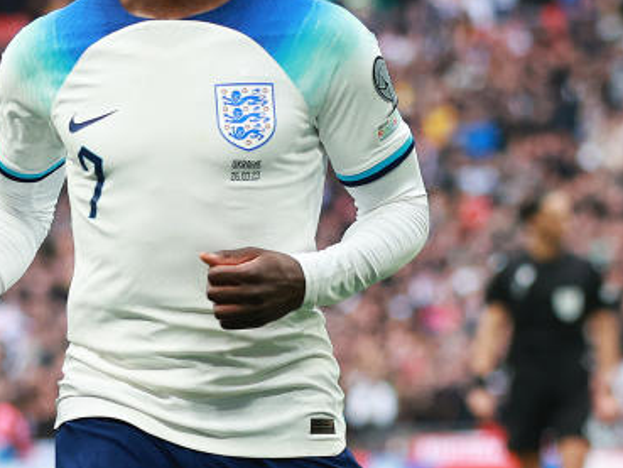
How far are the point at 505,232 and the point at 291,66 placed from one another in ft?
81.7

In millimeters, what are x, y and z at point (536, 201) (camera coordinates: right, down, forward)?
(1396, -200, 14474)

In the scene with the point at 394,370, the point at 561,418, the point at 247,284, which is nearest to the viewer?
the point at 247,284

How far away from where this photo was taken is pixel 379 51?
522 centimetres

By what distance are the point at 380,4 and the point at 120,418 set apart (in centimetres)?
3240

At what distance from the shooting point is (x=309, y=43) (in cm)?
510

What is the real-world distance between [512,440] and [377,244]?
9.51m

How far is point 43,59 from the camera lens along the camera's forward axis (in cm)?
518

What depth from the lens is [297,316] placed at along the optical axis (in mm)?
5089

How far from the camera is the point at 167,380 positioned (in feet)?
16.4

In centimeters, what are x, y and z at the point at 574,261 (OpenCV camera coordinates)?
(165, 17, 1457)

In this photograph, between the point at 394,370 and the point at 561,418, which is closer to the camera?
the point at 561,418

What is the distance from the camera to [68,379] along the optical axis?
17.0 feet

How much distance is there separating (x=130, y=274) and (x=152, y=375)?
0.74 ft

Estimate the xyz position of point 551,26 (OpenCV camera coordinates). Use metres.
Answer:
(3.49, -3.03, 33.90)

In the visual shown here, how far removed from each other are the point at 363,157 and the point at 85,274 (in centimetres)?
67

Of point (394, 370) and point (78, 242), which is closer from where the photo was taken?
point (78, 242)

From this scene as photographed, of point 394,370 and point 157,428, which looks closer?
point 157,428

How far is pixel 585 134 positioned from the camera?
3157cm

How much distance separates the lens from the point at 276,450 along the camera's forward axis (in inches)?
197

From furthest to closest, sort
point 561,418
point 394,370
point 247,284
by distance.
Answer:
1. point 394,370
2. point 561,418
3. point 247,284

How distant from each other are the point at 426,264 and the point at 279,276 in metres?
25.8

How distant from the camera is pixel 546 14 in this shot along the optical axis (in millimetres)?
34334
